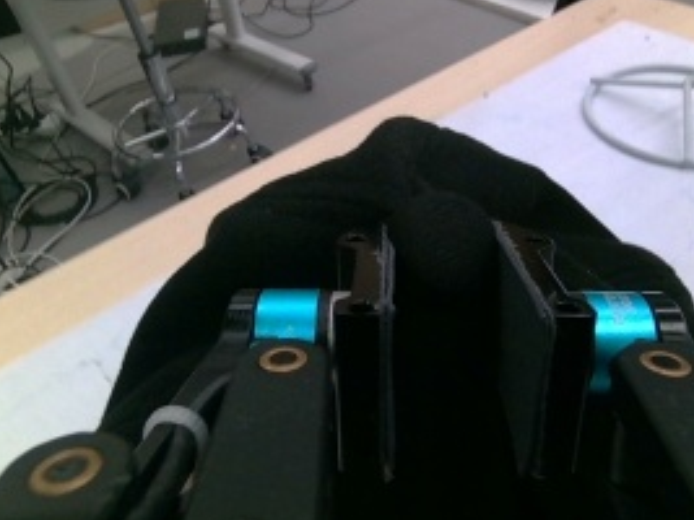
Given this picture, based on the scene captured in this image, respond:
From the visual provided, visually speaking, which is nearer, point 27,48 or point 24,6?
point 24,6

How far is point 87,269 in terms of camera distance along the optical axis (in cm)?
39.1

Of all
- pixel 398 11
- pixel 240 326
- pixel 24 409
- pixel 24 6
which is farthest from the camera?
pixel 398 11

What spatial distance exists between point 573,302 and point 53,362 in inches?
12.45

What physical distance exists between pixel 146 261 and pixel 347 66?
1.57m

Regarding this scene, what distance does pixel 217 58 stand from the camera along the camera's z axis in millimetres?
1943

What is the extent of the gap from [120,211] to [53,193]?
8.73 inches

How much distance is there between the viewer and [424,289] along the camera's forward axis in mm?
100

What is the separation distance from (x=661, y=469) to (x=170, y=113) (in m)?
1.49

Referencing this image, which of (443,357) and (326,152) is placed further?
(326,152)

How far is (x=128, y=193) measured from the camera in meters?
1.47

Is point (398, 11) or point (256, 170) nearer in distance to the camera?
point (256, 170)

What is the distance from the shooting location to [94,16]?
2199 millimetres

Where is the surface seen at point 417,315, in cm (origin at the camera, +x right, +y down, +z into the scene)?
(1.3, 1.0, 10.0)

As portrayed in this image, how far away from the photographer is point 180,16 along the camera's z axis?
2.08m

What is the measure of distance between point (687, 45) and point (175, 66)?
176.1 centimetres

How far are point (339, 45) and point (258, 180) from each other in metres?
1.62

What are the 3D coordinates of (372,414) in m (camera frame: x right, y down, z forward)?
(0.004, 0.021, 0.077)

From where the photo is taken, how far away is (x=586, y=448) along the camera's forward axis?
0.08m

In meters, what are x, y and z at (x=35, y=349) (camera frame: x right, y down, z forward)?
(-0.175, 0.050, 0.331)

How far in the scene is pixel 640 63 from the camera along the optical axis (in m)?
0.46

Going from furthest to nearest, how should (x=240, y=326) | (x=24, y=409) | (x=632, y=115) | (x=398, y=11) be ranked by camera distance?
(x=398, y=11), (x=632, y=115), (x=24, y=409), (x=240, y=326)

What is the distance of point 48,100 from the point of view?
1.79m
